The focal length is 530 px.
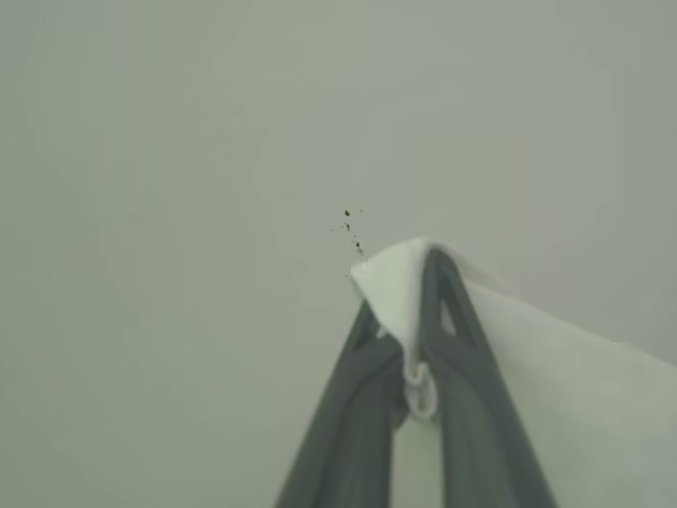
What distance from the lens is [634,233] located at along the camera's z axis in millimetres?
436

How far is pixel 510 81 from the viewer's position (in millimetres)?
425

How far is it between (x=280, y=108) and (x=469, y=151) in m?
0.155

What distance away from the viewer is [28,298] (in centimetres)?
39.7

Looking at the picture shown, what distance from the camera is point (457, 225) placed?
0.419 metres

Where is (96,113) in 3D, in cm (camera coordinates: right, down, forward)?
(-17.2, -10.1, 40.5)

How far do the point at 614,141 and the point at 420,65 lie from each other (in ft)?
0.617

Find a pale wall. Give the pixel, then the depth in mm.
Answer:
(180, 75), 411 mm

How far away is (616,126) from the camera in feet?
1.421

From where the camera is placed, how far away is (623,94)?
43.1 centimetres

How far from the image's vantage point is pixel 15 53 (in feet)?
1.336

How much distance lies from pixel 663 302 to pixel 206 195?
398mm

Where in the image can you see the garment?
(663,442)

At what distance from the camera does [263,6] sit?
1.354ft

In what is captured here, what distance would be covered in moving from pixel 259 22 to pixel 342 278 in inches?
8.19

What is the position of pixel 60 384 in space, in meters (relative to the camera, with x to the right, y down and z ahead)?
(-0.188, 0.089, 0.396)
